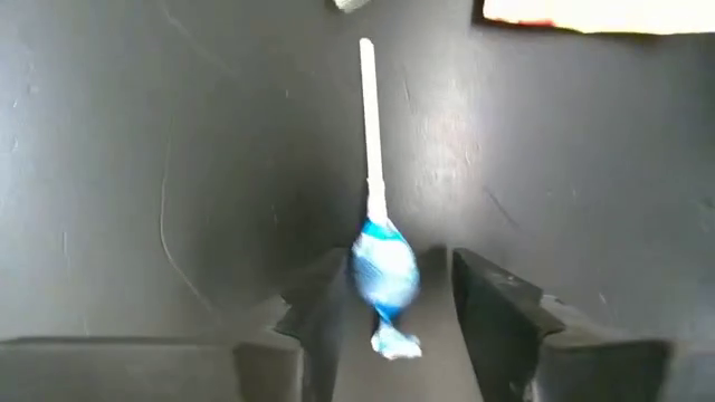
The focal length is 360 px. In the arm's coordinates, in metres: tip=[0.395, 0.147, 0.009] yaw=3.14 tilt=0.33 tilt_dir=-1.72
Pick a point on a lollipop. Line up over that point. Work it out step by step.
Lollipop: pixel (385, 271)
Where the gripper would land: (397, 263)
Error right in the image ~ -0.004 m
Error up in the image ~ -0.002 m
Image right, in the arm's axes = (cos(yaw), sin(yaw)) = (cos(3.14), sin(3.14)) = (-1.000, 0.002)
Image up, in the arm's axes = (-sin(yaw), cos(yaw)) = (-0.002, -1.000)
Move = error right * image right + error up * image up = -0.004 * (-1.000, 0.002) + (-0.002) * (-0.002, -1.000) = (0.004, 0.002) m
New position = tip + move = (0.395, 0.147) + (0.004, 0.002) = (0.399, 0.149) m
Length of the move = sqrt(0.004**2 + 0.002**2) = 0.004 m
Lined up to begin with (within 0.02 m)? 0.004 < 0.02, so yes
